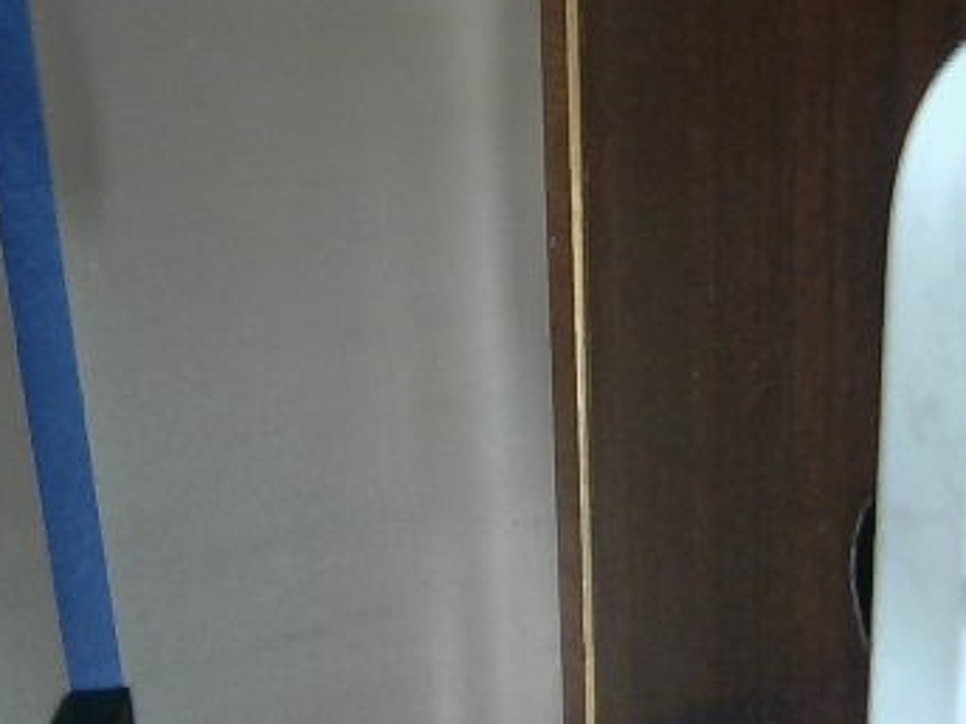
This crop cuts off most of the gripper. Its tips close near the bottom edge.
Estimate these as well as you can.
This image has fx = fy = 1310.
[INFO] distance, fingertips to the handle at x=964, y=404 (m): 0.069
